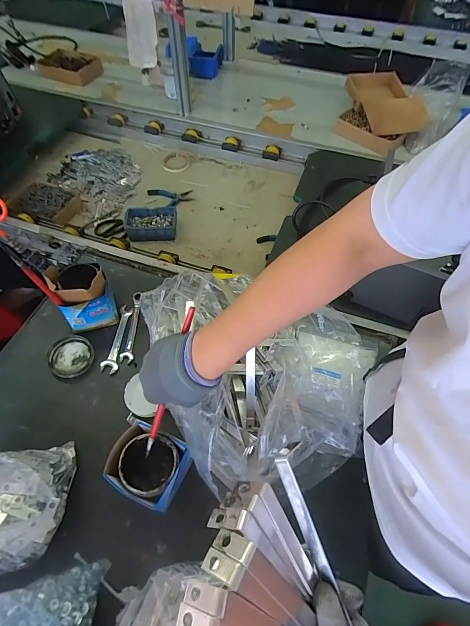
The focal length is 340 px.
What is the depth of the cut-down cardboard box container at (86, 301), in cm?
71.4
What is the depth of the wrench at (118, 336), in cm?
73.5
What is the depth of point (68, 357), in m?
0.694
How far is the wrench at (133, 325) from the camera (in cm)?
74.5
